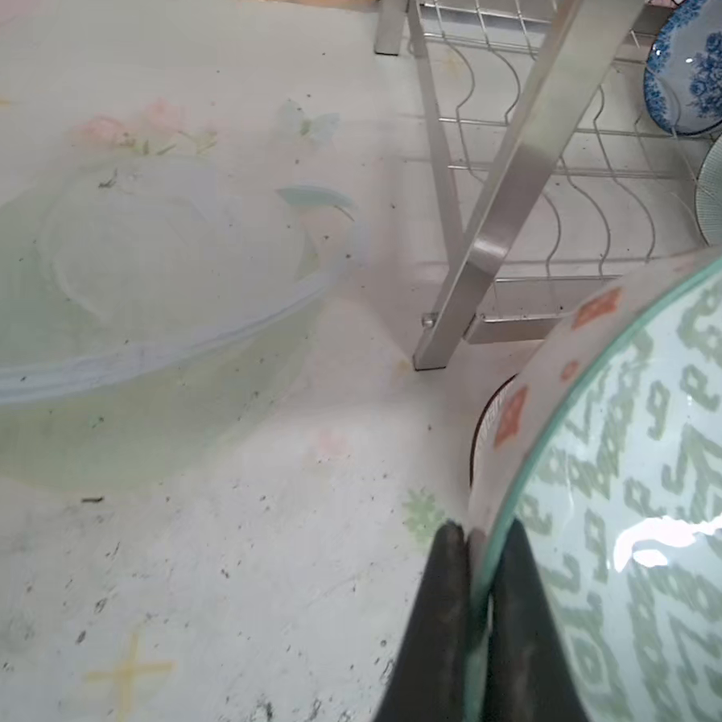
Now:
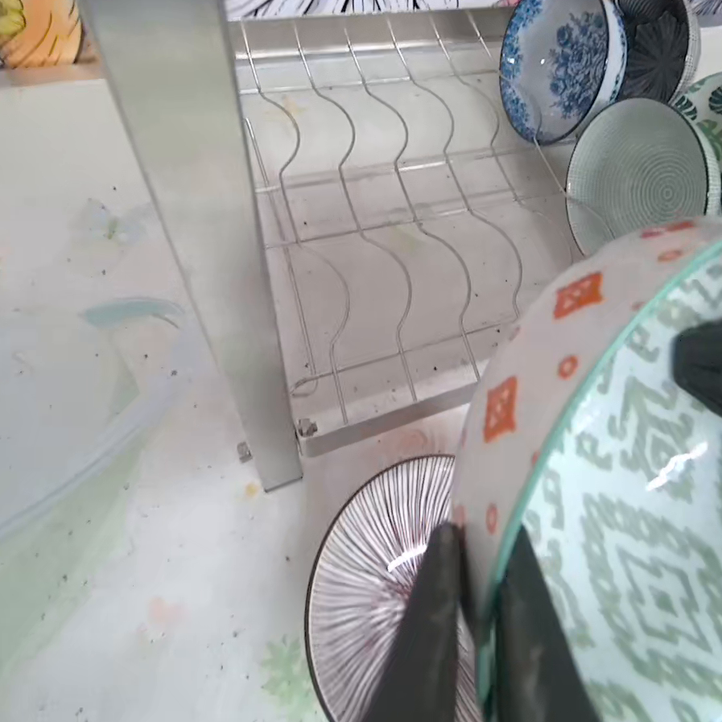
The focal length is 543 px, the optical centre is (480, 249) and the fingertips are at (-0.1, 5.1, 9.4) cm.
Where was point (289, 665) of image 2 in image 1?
[425, 512]
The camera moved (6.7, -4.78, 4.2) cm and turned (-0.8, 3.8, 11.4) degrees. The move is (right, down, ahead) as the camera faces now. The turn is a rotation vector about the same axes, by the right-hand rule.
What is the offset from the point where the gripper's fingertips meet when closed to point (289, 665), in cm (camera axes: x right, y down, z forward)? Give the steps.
Same point in image 1: (425, 512)
Lens distortion: small
Corrected for the turn = (425, 512) rotated by (0.8, -3.8, -11.4) degrees = (442, 513)
Shift in x = 442 - 289 = 153 px
Pixels from centre = 442 - 480 = -38 px
Depth = (focal length · move right - pixels from centre · move ahead) / shift = (543 · 6.7 - (-38) · 4.2) / 153 = (3638.1 - (-159.6)) / 153 = 3797.7 / 153 = 24.8 cm
Right of the camera ≈ -8.7 cm
Down from the camera ≈ 17.8 cm
Offset = (right, down, depth) - fingertips = (-8.7, 17.8, 24.8) - (-0.1, 5.1, 9.4) = (-8.6, 12.7, 15.4) cm
If I closed now, would that point be between the fingertips? no
